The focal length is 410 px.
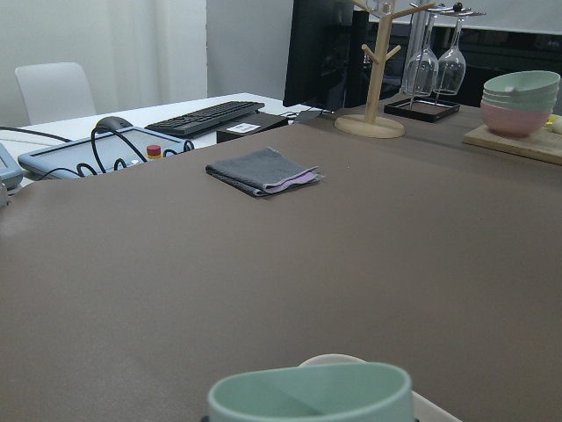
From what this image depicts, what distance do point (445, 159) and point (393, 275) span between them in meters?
0.408

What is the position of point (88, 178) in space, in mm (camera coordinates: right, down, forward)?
(-257, -47, 543)

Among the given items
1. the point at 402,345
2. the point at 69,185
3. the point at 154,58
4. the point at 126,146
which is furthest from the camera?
the point at 154,58

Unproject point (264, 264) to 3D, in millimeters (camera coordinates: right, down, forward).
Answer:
(-16, 48, 385)

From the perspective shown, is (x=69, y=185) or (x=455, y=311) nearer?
(x=455, y=311)

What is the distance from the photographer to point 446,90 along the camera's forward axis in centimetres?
107.3

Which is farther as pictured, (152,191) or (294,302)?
(152,191)

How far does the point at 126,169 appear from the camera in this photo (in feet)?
1.898

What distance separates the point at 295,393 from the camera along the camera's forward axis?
0.637 feet

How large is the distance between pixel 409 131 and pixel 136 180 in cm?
59.2

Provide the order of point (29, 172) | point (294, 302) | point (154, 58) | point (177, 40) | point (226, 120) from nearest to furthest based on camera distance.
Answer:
1. point (294, 302)
2. point (29, 172)
3. point (226, 120)
4. point (177, 40)
5. point (154, 58)

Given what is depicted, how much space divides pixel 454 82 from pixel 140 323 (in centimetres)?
103.1

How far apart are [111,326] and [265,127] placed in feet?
2.430

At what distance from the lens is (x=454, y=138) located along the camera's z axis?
2.785 ft

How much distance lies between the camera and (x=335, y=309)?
332 mm

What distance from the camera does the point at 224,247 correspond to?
40.8 cm

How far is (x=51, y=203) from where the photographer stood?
1.531 feet

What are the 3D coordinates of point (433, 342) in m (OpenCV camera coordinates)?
(0.114, 0.097, 0.306)

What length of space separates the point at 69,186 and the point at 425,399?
0.464 m

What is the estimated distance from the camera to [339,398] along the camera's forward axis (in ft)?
0.634

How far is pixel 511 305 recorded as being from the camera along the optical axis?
1.153ft

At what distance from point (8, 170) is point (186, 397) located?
678 mm

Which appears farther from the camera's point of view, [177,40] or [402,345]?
[177,40]
